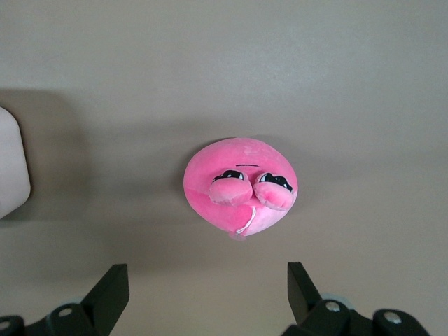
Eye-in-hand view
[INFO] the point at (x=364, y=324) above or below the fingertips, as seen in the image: below
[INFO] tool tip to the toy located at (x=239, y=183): 17 cm
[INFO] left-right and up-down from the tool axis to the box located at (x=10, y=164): left: 34 cm, up: 3 cm
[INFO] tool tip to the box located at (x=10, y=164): 45 cm
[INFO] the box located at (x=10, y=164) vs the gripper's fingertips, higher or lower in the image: higher
